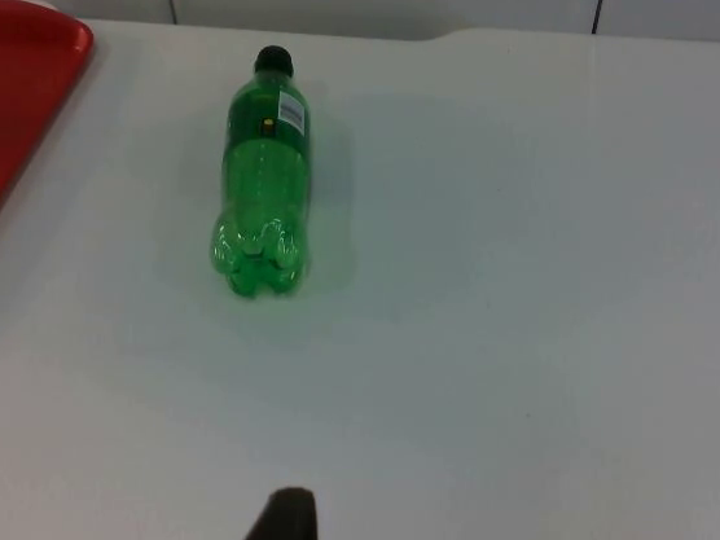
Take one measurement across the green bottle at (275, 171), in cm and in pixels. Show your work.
Physical span ≈ 5.9 cm
Edge pixels: (222, 170), (308, 173)
Apparent span = √((308 - 222)² + (173 - 170)²) = 86 px
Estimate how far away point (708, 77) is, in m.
0.67
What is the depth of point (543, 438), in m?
0.45
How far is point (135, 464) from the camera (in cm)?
44.2
